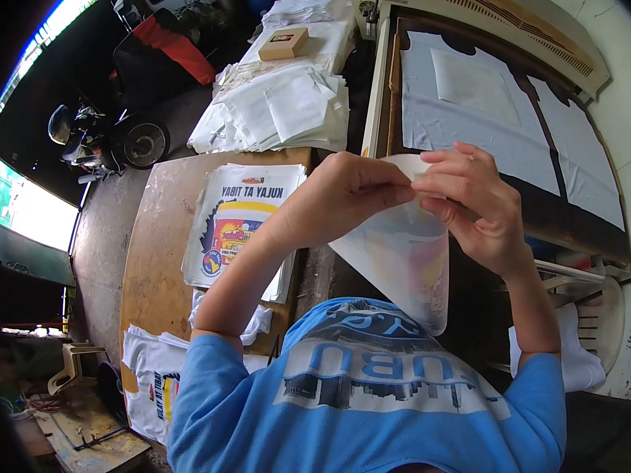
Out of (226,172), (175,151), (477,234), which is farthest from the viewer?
(175,151)

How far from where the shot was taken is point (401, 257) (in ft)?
0.837

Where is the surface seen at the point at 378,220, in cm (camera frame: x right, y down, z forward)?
(6.1, -1.6, 23.4)

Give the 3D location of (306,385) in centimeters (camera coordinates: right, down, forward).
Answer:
(-1.2, 13.9, 19.8)

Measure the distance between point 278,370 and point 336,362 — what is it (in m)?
0.062

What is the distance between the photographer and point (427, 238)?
22.4 centimetres

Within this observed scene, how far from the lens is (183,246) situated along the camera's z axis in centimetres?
75.9

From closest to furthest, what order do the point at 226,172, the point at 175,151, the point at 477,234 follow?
the point at 477,234 < the point at 226,172 < the point at 175,151

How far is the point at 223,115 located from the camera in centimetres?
88.4

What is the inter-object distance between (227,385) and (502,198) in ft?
0.936

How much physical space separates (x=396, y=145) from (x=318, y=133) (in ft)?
1.059

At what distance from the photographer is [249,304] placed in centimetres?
28.9

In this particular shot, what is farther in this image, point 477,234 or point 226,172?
point 226,172

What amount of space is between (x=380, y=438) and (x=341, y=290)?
1182 mm

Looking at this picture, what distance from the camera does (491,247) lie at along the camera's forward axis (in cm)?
16.3

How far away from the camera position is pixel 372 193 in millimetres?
196

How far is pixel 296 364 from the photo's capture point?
23.1cm

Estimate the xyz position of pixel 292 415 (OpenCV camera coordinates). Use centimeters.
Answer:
(-2.4, 14.8, 16.1)

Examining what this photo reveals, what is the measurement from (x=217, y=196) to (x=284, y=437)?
0.743 meters

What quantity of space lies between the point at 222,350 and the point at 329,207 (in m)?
0.202

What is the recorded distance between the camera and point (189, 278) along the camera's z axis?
0.685 meters

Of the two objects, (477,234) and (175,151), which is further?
(175,151)
